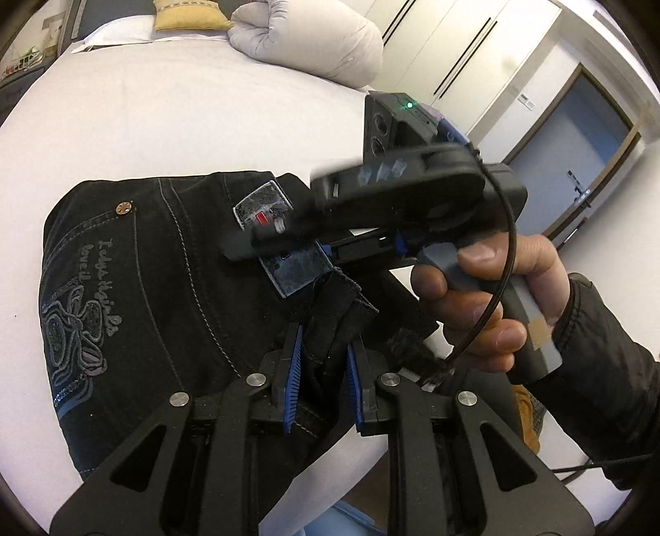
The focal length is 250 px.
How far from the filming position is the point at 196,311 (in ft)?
0.416

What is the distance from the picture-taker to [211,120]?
294mm

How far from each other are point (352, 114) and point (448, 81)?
1.853m

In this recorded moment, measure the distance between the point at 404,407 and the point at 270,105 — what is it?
0.507 metres

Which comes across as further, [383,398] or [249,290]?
[249,290]

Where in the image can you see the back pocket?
[95,284]

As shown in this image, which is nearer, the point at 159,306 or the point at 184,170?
the point at 159,306

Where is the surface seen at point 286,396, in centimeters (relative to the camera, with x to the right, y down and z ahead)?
(-1.1, 3.7, 6.8)

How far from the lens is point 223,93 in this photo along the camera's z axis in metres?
0.374

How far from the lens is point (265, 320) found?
14.6 centimetres

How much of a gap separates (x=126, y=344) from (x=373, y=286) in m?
0.169

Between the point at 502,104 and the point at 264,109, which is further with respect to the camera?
the point at 502,104

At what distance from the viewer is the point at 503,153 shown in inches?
70.79

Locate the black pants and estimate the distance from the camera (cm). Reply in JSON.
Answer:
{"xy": [164, 288], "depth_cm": 12.1}

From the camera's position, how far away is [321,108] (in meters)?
0.515

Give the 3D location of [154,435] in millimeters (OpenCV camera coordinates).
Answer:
(-44, 42, 45)

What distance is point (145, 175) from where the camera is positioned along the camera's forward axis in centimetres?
18.9

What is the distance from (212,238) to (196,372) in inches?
3.33

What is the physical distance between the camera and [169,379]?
10.0 cm
